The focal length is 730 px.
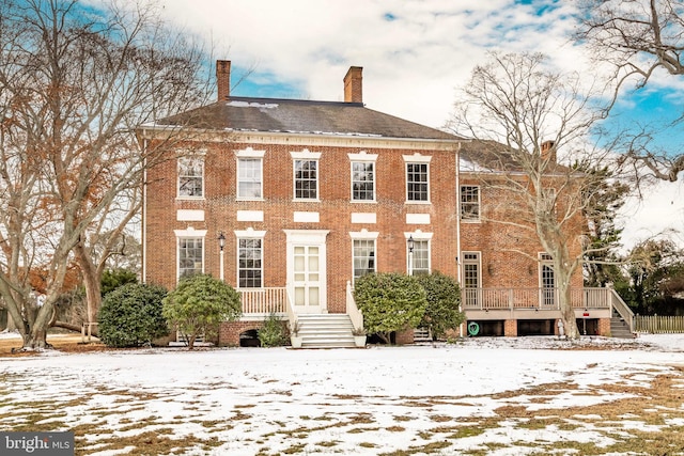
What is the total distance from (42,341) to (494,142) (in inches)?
668

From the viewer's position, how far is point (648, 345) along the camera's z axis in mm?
23891

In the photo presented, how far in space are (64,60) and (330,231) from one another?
10.4 metres

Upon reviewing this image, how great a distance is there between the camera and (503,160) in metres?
29.5

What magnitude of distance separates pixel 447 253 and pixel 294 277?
586cm

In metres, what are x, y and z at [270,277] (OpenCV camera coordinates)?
(-2.48, 1.72, 25.53)

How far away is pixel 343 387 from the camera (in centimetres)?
1234

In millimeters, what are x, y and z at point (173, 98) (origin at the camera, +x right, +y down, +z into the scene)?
(-5409, -4156, 23469)

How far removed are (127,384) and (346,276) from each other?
46.3ft

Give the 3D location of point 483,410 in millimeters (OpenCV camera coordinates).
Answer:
(1903, 2455, 9812)

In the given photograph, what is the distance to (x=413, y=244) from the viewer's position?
87.7 ft

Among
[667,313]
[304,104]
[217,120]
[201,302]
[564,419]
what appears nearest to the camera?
[564,419]

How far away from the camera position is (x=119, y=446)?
24.7ft

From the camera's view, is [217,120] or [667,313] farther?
[667,313]

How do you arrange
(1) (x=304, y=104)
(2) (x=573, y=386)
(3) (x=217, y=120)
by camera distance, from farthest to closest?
(1) (x=304, y=104) > (3) (x=217, y=120) > (2) (x=573, y=386)

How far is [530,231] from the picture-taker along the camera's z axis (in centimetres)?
3006

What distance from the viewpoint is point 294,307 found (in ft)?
84.3

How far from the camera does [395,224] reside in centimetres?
2684

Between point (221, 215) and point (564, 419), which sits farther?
point (221, 215)

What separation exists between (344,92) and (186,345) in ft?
46.7

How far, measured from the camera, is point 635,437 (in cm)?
795

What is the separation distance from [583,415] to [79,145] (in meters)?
21.4

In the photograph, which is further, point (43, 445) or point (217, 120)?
point (217, 120)
